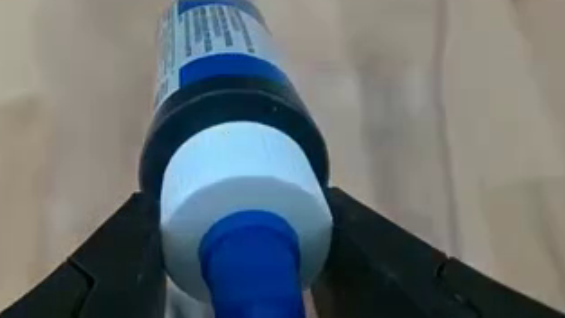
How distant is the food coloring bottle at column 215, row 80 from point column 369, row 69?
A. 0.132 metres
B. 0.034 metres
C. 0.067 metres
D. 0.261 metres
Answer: D
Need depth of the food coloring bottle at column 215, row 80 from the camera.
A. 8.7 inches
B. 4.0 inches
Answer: B
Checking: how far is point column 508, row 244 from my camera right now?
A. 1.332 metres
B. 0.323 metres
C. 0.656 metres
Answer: B
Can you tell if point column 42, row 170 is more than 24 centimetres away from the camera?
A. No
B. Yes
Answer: B
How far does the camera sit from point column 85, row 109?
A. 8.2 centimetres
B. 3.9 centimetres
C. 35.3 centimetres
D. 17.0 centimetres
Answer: C
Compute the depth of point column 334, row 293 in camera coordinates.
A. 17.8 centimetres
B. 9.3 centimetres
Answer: B
